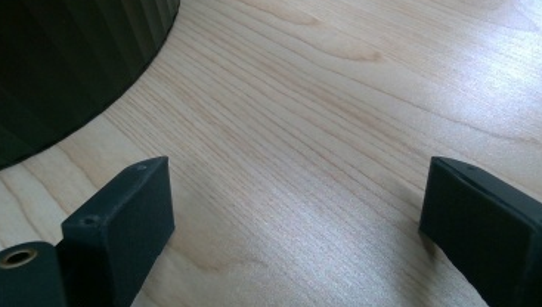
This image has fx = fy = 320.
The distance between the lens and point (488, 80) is 129 millimeters.
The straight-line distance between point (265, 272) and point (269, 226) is 14 millimeters.
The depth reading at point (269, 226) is 101 millimeters.
